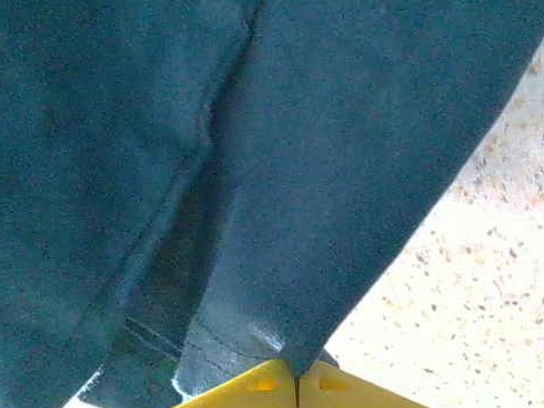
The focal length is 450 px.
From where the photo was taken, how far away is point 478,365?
19.7 cm

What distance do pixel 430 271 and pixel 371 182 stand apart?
0.069 metres

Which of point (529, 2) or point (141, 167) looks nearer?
point (529, 2)

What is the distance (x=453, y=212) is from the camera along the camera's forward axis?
0.180 meters

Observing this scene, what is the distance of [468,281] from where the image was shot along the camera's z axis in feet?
0.612

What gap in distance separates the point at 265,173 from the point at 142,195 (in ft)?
0.150

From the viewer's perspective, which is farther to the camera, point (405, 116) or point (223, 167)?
point (223, 167)

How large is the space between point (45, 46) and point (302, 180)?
100 millimetres

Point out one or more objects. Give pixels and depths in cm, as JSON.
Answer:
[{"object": "fabric", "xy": [360, 108], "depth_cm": 15.9}]

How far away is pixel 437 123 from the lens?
14.8cm

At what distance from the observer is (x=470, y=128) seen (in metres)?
0.145

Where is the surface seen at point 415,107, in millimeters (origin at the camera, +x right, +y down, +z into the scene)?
(49, -32, 151)

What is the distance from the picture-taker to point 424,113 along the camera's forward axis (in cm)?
15.0

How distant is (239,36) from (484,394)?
190 millimetres

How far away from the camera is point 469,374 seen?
0.202 meters

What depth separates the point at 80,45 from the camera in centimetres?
16.5

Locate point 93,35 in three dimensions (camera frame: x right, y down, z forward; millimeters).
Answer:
(-65, -61, 168)
